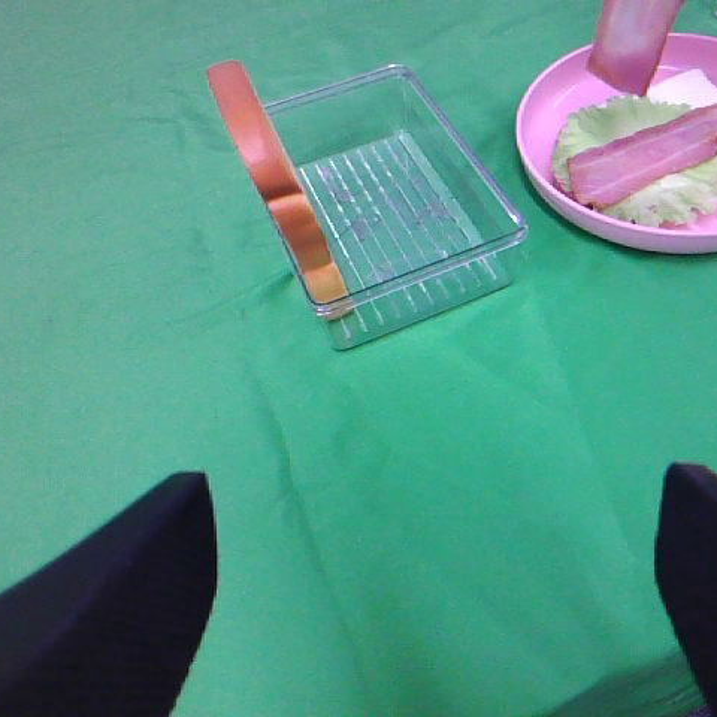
the strip @ 613,171 fingertip range (cm): 38
